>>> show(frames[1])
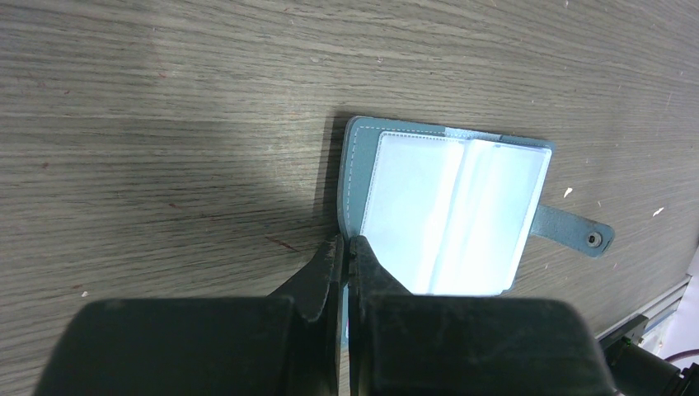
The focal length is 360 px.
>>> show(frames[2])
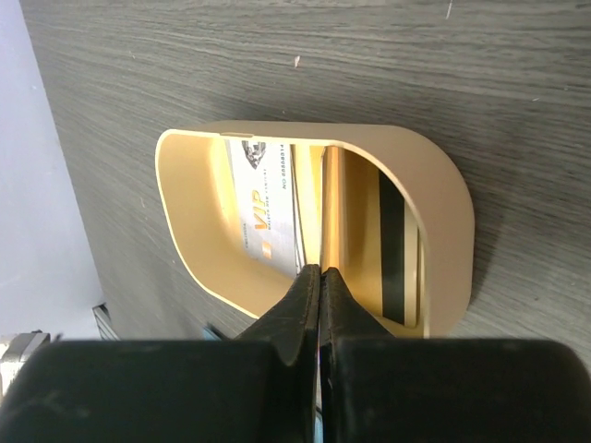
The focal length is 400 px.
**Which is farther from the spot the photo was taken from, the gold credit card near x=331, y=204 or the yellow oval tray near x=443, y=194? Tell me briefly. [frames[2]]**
I think the gold credit card.

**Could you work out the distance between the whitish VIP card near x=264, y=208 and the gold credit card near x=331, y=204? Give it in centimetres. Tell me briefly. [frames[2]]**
My estimate is 8 cm.

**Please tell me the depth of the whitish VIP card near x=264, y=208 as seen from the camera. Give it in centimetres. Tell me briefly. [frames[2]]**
Somewhere near 24 cm.

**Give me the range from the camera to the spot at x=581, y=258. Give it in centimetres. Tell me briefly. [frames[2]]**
Maybe 13 cm.

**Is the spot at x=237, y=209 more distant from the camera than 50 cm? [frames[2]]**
No.

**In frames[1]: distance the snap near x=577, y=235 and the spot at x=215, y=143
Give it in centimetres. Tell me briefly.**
The distance is about 20 cm.

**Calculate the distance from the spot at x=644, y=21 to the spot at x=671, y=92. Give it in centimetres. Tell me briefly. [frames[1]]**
11 cm

